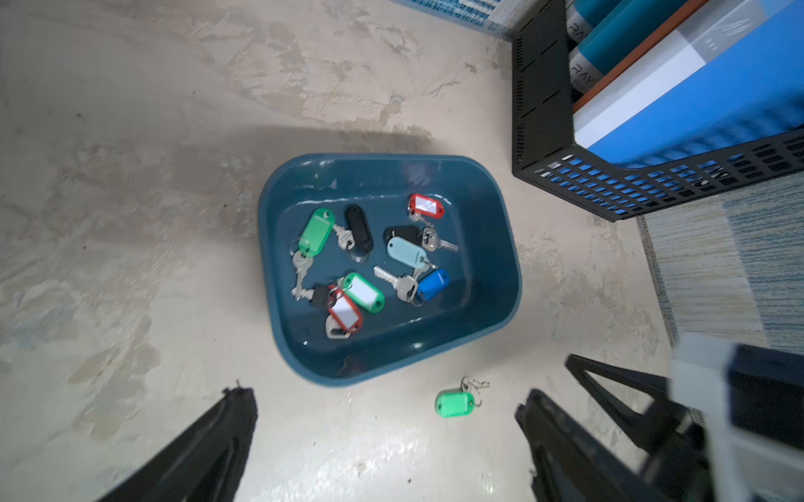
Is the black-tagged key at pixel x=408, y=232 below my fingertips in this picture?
No.
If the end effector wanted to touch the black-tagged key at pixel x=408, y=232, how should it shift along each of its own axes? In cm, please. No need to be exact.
It's 2 centimetres right, 4 centimetres down and 22 centimetres forward in the gripper's frame.
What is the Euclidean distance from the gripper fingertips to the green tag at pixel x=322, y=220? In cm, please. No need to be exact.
20 centimetres.
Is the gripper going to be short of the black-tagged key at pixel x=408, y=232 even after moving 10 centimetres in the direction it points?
yes
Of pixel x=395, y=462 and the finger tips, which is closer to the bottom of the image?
Pixel x=395, y=462 is closer to the bottom edge than the finger tips.
